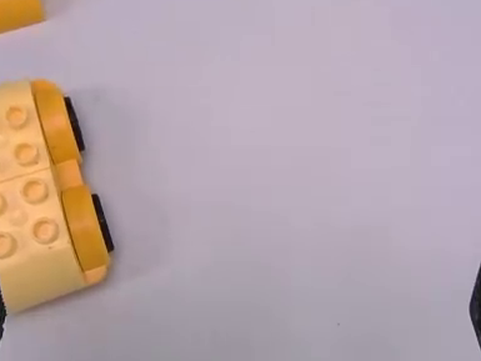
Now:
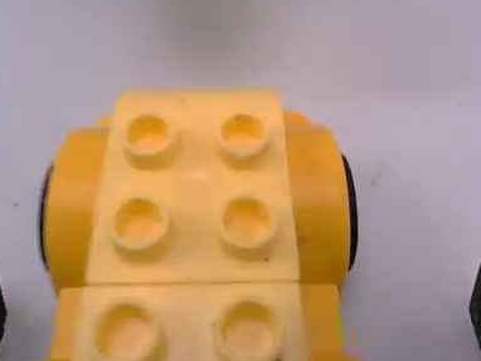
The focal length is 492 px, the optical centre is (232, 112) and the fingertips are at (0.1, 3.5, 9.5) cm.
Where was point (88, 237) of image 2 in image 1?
out of view
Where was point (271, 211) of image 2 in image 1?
[34, 146]
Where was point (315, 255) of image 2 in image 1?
[60, 151]
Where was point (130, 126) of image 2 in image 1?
out of view
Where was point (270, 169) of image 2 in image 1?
[31, 127]
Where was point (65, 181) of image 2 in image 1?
out of view
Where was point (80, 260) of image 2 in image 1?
out of view
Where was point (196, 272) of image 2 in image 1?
[9, 175]
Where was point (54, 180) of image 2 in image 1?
out of view
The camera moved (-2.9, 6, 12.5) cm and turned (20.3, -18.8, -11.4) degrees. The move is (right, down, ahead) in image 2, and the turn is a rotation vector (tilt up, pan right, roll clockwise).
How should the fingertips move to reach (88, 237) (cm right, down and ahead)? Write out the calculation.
Same point in image 1: out of view, so can't triangulate
Depth ≈ 8.5 cm
Right of the camera = (x - centre x) * depth / focal length = (88 - 232) * 8.5 / 492 = -2.5 cm
Down from the camera = (y - centre y) * depth / focal length = (237 - 112) * 8.5 / 492 = 2.2 cm
Offset = (right, down, depth) - fingertips = (-2.5, 2.2, 8.5) - (0.1, 3.5, 9.5) = (-2.6, -1.3, -1.0) cm
Between the fingers? maybe
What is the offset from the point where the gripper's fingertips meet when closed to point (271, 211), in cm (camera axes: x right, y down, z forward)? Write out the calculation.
Same point in image 1: (34, 146)
Lens distortion: small
With the camera's turn undone = (34, 146) rotated by (-20.3, 18.8, 11.4) degrees = (177, 298)
Parallax in x = 177 - 271 = -94 px
Pixels from centre = 177 - 232 = -55 px
Depth = (focal length * move right - pixels from centre * move ahead) / parallax = (492 * (-2.9) - (-55) * 12.5) / (-94) = (-1426.8 - (-687.5)) / (-94) = -739.3 / (-94) = 7.9 cm
Right of the camera = (x - centre x) * depth / focal length = (271 - 232) * 7.9 / 492 = 0.6 cm
Down from the camera = (y - centre y) * depth / focal length = (211 - 112) * 7.9 / 492 = 1.6 cm
Offset = (right, down, depth) - fingertips = (0.6, 1.6, 7.9) - (0.1, 3.5, 9.5) = (0.5, -1.9, -1.6) cm
Between the fingers? no
